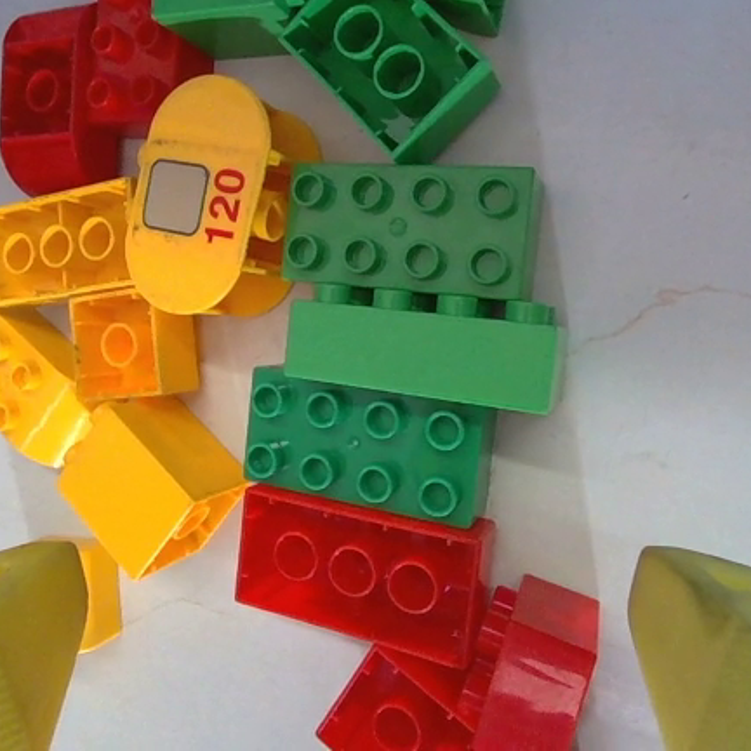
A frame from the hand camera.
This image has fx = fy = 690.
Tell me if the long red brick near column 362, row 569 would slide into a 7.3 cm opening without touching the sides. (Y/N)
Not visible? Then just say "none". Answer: Y
